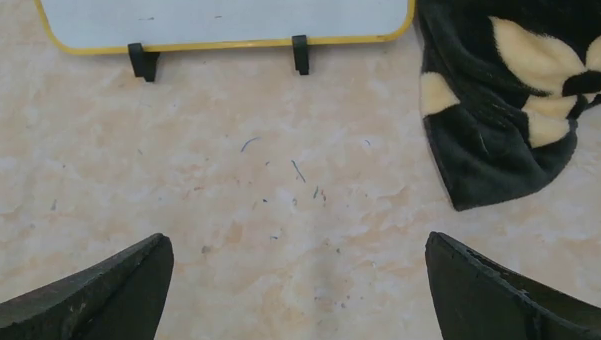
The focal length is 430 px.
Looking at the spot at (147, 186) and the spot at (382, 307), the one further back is the spot at (147, 186).
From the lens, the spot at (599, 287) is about 31.1cm away.
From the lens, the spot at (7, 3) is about 51.8cm away.
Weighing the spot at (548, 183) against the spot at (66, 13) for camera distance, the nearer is the spot at (548, 183).
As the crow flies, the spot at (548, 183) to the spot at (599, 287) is 8.5cm.
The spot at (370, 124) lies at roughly 39.1cm from the camera.
